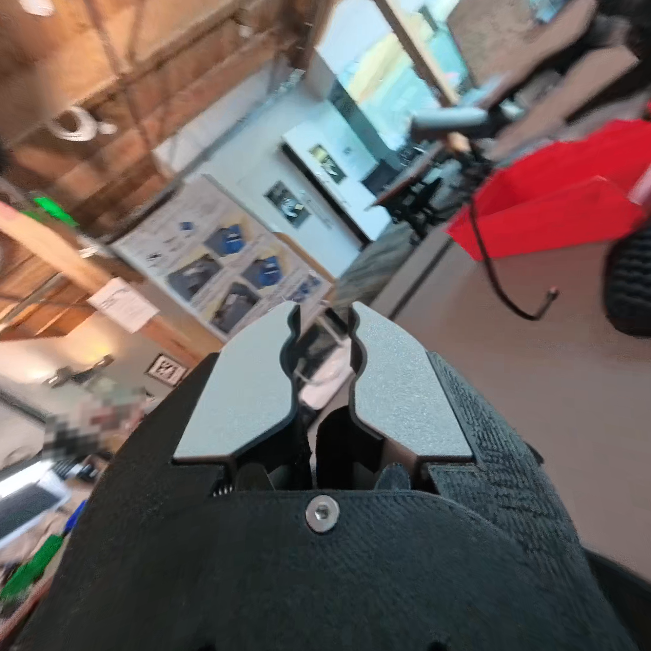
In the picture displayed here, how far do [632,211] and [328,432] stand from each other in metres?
0.490

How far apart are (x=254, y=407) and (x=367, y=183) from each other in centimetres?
347.7

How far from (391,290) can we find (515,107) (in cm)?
63.3

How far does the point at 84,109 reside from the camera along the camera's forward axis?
2.833 m

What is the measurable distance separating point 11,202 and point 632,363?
11.200ft

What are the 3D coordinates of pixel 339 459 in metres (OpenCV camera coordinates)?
(0.005, 0.048, 0.098)

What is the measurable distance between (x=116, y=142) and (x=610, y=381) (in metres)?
4.952

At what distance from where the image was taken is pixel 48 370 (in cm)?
428.5

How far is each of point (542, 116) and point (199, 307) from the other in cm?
64.3

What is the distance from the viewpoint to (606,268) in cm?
34.1

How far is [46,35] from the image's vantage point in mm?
2161

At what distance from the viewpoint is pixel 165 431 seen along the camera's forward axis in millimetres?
68

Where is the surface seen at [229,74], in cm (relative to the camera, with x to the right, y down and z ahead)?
(-139.7, -365.6, 398.2)

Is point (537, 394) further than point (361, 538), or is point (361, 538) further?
point (537, 394)

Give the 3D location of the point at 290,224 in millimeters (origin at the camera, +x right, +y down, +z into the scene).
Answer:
(-647, -1835, 4985)

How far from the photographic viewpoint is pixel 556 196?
386 mm

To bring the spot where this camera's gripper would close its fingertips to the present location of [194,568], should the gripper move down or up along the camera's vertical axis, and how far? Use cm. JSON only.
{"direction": "down", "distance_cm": 4.8}

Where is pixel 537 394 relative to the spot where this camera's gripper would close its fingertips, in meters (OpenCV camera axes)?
(0.244, 0.089, 0.169)

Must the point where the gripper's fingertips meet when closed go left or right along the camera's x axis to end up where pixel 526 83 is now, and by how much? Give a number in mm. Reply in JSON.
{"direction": "right", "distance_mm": 168}

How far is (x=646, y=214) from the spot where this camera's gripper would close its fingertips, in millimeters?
500

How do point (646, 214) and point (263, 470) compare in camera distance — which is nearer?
point (263, 470)

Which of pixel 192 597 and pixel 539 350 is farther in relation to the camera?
pixel 539 350

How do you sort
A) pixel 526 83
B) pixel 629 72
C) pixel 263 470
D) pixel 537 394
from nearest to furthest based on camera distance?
pixel 263 470
pixel 629 72
pixel 526 83
pixel 537 394

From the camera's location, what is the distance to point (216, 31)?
341.3cm

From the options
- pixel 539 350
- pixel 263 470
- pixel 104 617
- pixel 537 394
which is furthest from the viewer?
pixel 539 350

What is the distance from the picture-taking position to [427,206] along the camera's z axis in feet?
9.737

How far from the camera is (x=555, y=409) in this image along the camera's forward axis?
289 mm
